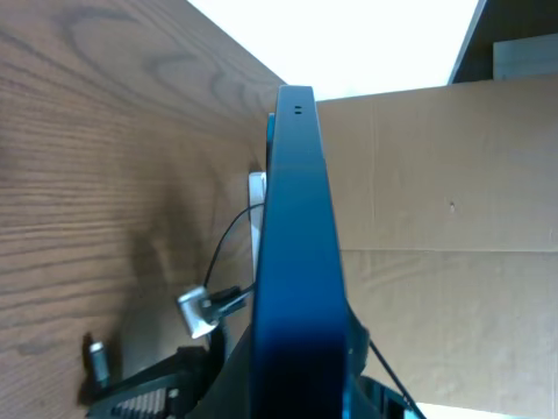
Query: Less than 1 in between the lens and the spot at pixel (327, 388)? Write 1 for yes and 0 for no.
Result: 0
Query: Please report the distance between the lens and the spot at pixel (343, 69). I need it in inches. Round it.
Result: I'd estimate 31 in.
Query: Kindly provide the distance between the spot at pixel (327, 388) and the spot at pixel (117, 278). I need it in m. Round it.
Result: 0.33 m or so.
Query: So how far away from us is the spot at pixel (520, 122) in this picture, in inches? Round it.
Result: 33 in from the camera.
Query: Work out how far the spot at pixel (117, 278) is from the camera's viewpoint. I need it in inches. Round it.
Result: 14 in or so.
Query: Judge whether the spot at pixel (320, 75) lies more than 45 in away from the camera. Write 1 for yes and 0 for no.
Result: 0
